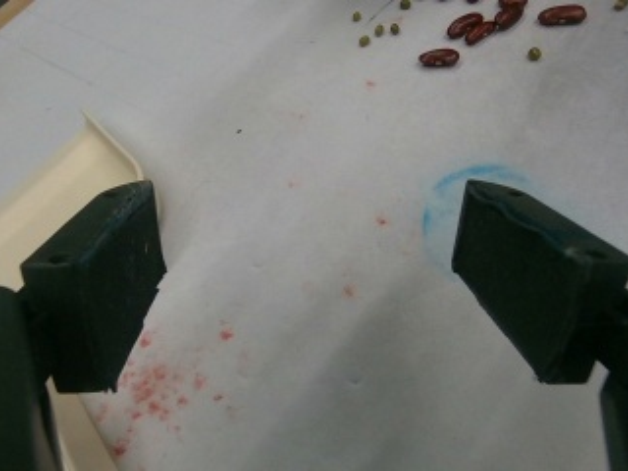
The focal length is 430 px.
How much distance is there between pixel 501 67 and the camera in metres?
0.179

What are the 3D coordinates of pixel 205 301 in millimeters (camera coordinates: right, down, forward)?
(-41, 25, 158)

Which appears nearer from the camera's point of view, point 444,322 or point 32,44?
point 444,322

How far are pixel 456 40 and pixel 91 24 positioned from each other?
247 mm

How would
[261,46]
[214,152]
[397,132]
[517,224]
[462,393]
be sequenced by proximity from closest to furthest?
[517,224] → [462,393] → [397,132] → [214,152] → [261,46]

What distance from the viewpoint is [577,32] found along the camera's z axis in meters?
0.179

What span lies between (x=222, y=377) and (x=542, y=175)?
13.0cm

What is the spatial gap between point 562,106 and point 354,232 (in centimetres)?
9.1

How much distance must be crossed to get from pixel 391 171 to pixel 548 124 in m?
0.059

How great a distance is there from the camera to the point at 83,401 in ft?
0.490

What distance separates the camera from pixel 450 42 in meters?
0.193

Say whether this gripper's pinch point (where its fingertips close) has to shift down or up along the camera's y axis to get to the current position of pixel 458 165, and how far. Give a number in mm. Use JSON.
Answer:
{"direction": "up", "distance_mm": 21}

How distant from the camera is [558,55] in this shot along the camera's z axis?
0.175m

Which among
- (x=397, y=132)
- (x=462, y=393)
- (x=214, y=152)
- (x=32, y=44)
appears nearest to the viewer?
(x=462, y=393)

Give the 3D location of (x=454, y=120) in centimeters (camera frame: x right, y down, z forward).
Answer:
(5.5, -4.5, 17.2)

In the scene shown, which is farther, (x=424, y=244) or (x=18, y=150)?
(x=18, y=150)

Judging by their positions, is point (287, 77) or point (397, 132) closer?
point (397, 132)

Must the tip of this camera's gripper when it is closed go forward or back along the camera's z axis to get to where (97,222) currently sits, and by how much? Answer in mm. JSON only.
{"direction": "back", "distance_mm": 25}

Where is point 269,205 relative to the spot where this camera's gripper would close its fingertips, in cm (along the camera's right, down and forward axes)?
(-1.6, -0.8, 6.5)

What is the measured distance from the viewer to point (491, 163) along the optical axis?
0.520ft

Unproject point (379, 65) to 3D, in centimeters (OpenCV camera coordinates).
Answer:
(3.0, -7.8, 19.7)

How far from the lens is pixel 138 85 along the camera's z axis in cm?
23.8

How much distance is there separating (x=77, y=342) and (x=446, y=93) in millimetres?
163

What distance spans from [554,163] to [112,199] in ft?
0.468

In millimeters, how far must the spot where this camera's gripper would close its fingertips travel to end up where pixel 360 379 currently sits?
57

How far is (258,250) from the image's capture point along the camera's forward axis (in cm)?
16.4

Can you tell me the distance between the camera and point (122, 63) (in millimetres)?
253
